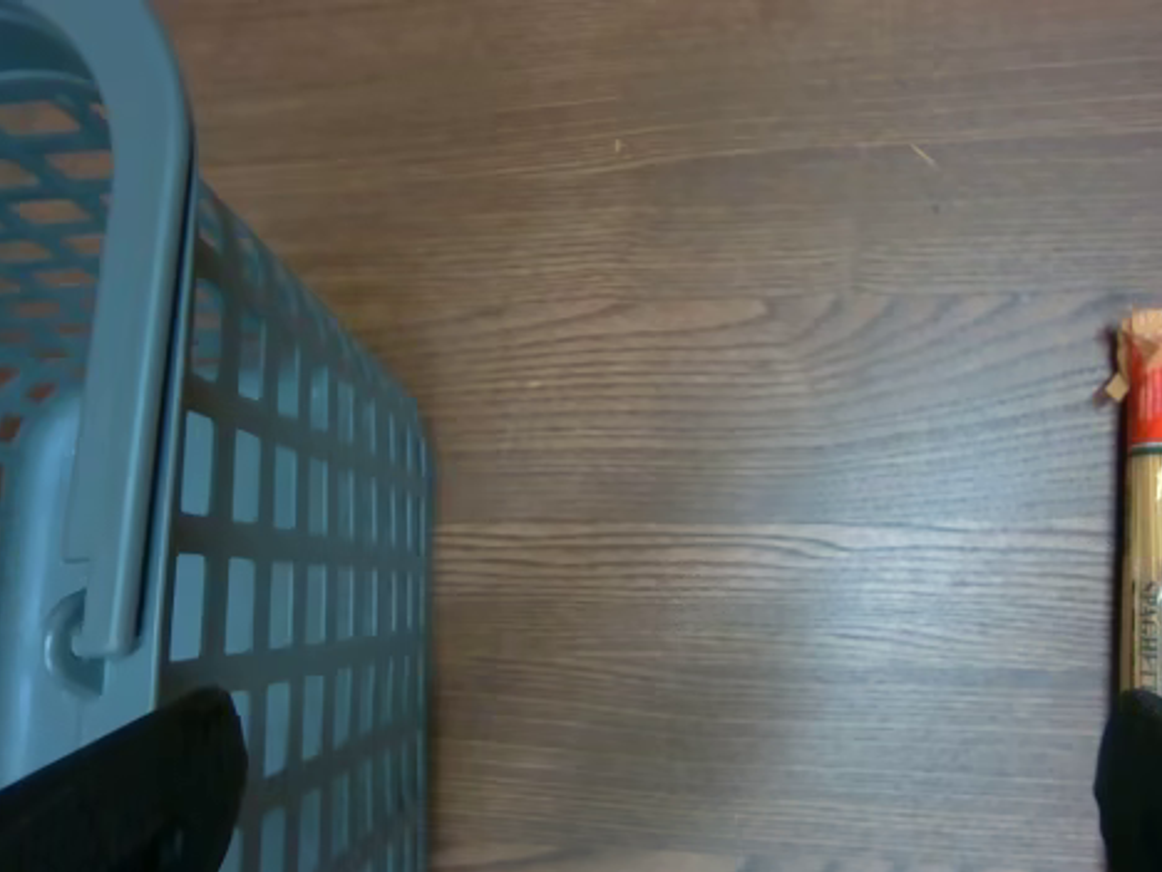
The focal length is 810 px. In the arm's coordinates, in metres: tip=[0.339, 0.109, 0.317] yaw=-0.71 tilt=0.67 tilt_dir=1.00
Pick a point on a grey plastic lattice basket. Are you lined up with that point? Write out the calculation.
Grey plastic lattice basket: pixel (145, 458)
Going straight down, the gripper lands at: (723, 644)
Error right in the picture ≈ -0.107 m
Error up in the picture ≈ 0.043 m
Picture right, in the arm's axes = (cos(yaw), sin(yaw)) = (cos(-0.71), sin(-0.71)) = (0.758, -0.652)
Picture up, in the arm's axes = (-sin(yaw), cos(yaw)) = (0.652, 0.758)
Move = error right · picture right + error up · picture up = -0.107 · (0.758, -0.652) + 0.043 · (0.652, 0.758) = (-0.053, 0.102) m
New position = tip + move = (0.339, 0.109) + (-0.053, 0.102) = (0.286, 0.211) m
Length of the move = √((-0.053)² + 0.102²) = 0.115 m
Lined up (within 0.02 m)? 0.115 ≥ 0.02, so no
